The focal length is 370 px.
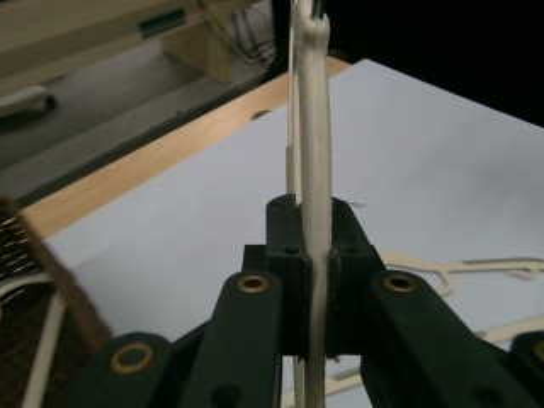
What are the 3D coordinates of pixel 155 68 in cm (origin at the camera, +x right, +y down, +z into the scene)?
(-62.9, -73.1, 197.6)

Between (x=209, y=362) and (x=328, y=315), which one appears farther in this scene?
(x=328, y=315)

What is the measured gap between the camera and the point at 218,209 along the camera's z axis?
18.02 inches

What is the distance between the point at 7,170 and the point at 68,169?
249 millimetres

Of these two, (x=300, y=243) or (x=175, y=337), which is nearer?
(x=300, y=243)

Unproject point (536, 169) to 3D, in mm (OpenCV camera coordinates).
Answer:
(351, -46, 492)

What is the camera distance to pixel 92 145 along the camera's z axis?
1540 millimetres

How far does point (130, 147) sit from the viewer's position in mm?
1527

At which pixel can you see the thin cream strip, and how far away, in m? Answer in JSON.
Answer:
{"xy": [313, 128], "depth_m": 0.079}

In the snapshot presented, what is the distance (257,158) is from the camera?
0.521m

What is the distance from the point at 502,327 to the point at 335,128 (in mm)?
340

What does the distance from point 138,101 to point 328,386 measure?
173.3 cm

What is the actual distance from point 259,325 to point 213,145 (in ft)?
1.646

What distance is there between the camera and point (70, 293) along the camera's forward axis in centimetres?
25.3

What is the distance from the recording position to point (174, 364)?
5.7 centimetres

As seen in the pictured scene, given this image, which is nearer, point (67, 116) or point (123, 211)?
point (123, 211)

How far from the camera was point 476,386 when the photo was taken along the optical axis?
48mm

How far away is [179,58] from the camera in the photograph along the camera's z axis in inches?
80.19
